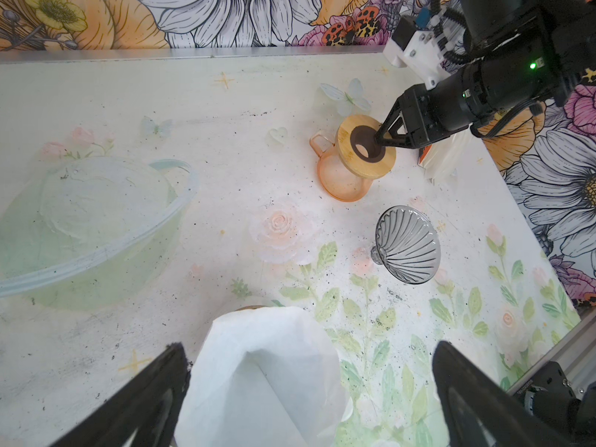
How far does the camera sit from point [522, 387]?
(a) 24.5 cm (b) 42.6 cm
(b)
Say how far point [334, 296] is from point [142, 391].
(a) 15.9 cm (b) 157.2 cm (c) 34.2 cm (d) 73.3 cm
(c)
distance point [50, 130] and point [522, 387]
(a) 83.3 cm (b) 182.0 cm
(a)
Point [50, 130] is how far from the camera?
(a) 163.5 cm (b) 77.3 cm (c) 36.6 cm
(c)
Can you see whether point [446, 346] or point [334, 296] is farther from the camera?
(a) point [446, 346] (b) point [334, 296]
(b)
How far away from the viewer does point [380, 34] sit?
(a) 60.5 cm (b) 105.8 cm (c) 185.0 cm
(a)
